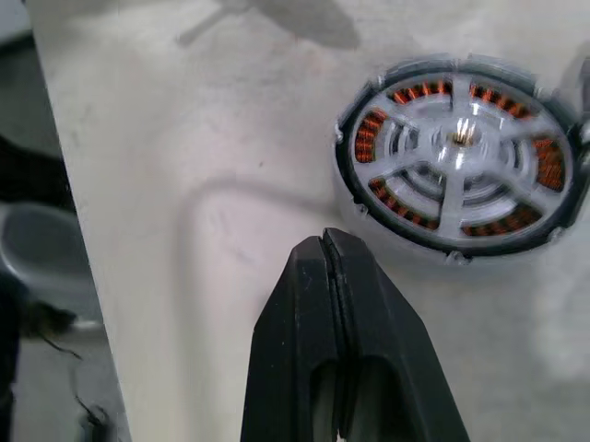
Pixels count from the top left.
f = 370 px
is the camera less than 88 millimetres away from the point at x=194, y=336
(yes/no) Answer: No.
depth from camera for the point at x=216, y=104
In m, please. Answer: That's 0.197 metres.
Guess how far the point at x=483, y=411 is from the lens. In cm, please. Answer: Close to 12.2 centimetres.
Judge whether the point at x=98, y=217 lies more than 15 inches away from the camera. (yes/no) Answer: No.
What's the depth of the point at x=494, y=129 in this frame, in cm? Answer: Roughly 14.3 centimetres.
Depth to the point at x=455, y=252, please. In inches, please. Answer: Roughly 4.8 inches.
